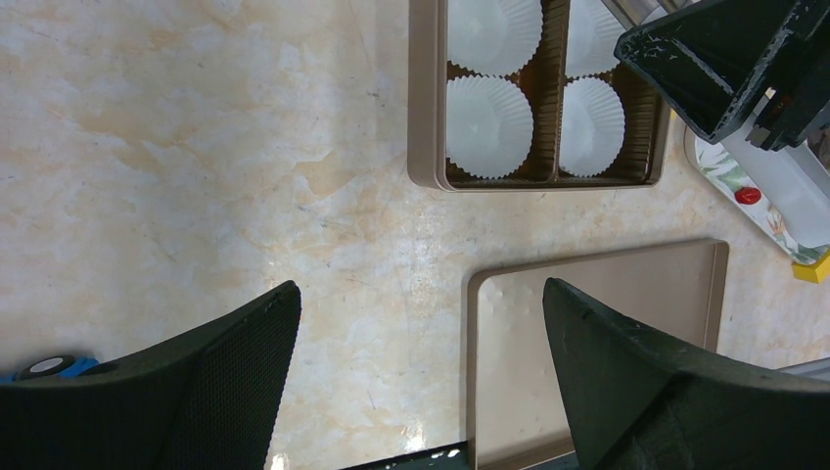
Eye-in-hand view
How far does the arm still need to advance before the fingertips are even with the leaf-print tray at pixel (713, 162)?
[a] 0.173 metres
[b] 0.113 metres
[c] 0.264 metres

c

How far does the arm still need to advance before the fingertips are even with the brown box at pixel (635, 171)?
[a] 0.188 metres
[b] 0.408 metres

a

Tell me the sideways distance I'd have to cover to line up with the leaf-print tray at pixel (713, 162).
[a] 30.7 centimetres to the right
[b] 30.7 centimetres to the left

a

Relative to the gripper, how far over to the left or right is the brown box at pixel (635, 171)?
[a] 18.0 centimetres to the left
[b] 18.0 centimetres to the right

b

